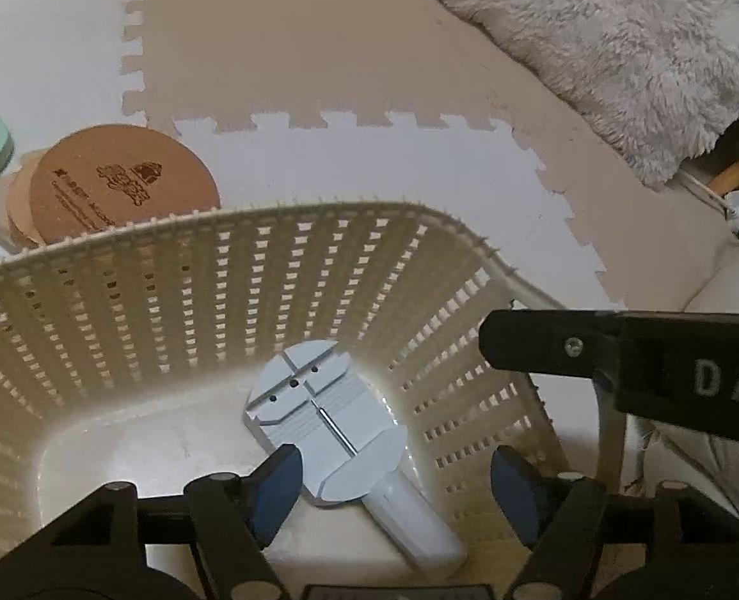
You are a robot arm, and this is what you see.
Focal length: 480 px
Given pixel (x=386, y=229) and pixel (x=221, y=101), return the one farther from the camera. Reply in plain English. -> Looks like pixel (x=221, y=101).
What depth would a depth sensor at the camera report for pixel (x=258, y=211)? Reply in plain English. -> Close to 12.4 centimetres.
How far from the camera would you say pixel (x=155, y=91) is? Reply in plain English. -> It's roughly 26.8 centimetres from the lens.
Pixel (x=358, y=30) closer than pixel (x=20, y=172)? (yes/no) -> no
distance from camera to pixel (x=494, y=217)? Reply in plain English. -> It's 30.3 centimetres away.
